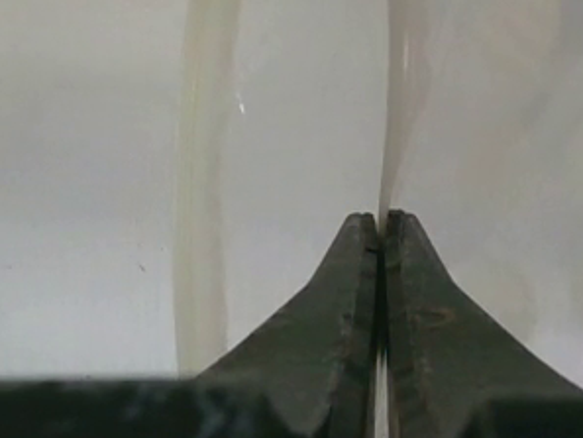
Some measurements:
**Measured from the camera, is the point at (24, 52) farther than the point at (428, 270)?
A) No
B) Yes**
B

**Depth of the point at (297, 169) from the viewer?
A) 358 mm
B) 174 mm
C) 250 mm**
A

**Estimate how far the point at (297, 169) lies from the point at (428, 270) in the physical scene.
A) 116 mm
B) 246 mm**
B

